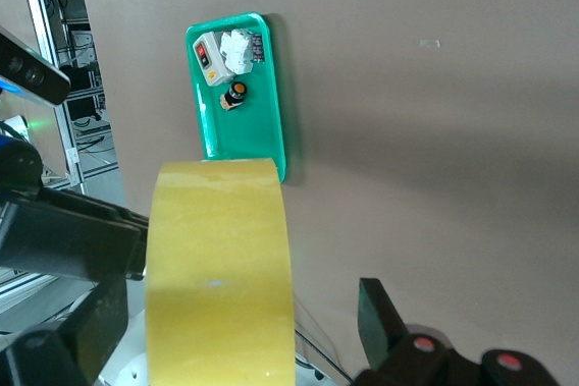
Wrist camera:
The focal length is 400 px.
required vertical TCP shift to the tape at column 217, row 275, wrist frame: up: 18 mm
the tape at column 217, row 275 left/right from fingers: left: 8 mm
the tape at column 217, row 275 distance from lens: 133 mm
